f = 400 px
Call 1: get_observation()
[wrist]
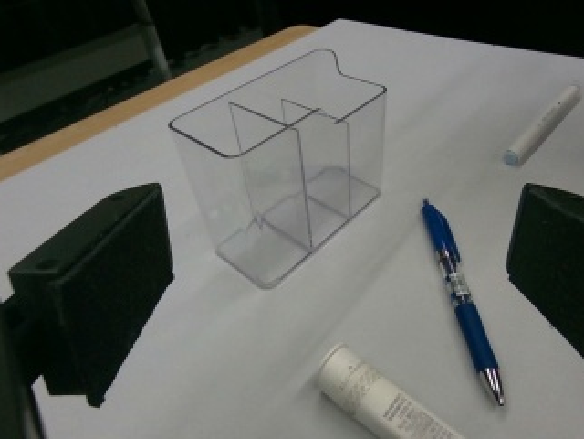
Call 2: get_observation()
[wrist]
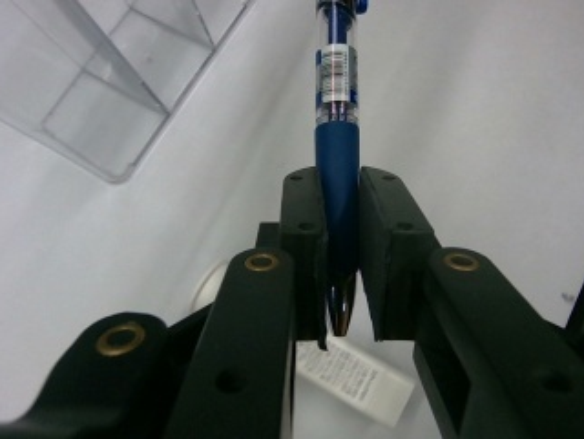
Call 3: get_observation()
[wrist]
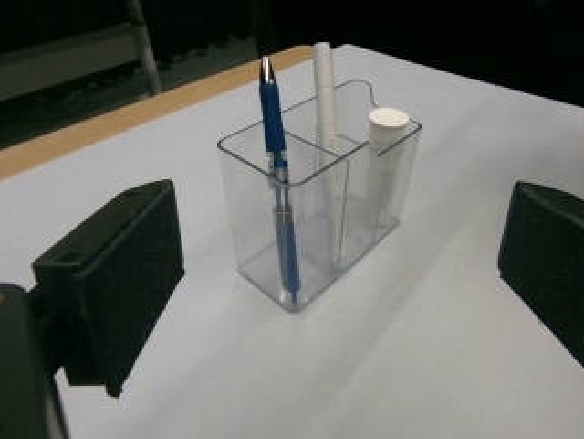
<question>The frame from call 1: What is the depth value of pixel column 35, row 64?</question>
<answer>Around 152.3 cm.</answer>
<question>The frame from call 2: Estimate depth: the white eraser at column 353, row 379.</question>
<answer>Roughly 14.4 cm from the viewpoint.</answer>
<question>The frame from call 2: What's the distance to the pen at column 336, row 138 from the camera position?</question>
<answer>It's 9.5 cm away.</answer>
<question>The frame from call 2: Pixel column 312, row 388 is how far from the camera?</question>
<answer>I'd estimate 16.4 cm.</answer>
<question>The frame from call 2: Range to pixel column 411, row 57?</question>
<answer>Around 19.3 cm.</answer>
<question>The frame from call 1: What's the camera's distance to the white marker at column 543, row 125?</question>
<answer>That's 33.6 cm.</answer>
